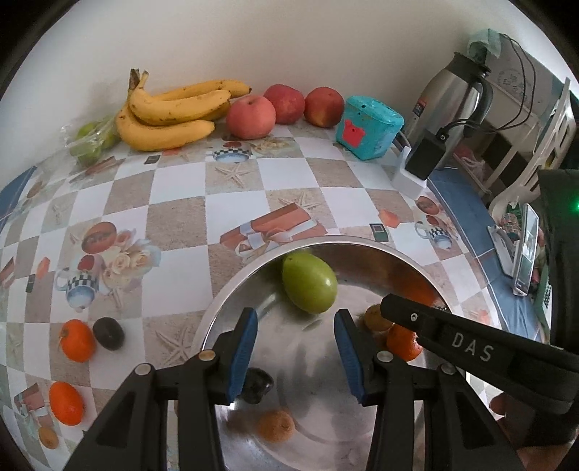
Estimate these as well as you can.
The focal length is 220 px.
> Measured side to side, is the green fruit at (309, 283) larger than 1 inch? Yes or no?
yes
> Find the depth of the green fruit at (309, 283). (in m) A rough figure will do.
0.15 meters
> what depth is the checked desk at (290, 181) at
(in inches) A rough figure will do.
10 inches
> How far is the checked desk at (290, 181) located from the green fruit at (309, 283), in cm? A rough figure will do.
15 centimeters
